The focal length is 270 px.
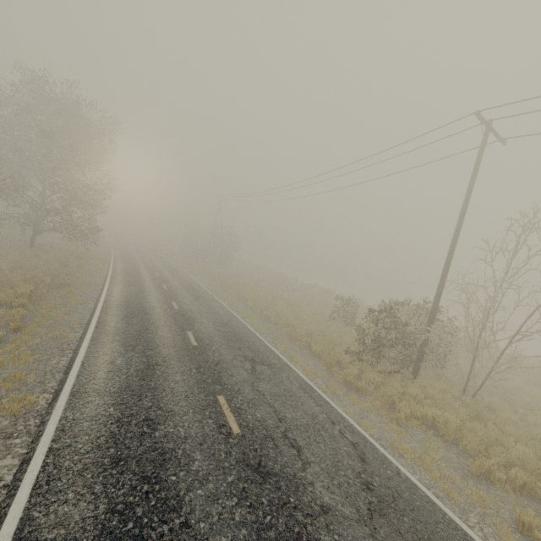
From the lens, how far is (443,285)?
485 inches

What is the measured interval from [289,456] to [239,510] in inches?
67.6

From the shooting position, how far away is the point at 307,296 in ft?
104

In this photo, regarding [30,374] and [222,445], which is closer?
[222,445]

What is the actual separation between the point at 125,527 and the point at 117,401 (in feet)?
10.3

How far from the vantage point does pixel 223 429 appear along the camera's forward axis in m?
6.21

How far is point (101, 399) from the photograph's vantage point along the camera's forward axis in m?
6.47

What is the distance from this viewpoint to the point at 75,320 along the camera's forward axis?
11.2 m

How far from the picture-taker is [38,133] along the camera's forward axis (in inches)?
765

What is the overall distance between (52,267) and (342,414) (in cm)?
2145

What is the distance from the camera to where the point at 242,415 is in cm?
688

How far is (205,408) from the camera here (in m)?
6.84

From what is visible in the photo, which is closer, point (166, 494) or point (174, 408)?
point (166, 494)

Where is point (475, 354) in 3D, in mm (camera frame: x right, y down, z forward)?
(8496, 3486, 11211)

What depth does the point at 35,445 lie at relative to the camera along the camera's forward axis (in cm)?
498

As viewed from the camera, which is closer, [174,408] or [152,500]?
[152,500]

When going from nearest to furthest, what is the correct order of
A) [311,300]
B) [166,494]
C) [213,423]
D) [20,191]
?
[166,494]
[213,423]
[20,191]
[311,300]

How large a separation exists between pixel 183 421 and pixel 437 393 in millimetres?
9814

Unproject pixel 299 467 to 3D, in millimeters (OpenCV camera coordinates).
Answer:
(602, 4076, 5586)

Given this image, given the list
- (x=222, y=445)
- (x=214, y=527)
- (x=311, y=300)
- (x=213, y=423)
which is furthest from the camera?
(x=311, y=300)

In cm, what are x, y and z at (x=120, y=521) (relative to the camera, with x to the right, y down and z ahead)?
(-217, 364, 392)

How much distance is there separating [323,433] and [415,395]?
5.49 metres

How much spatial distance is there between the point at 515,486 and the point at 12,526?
33.9 ft
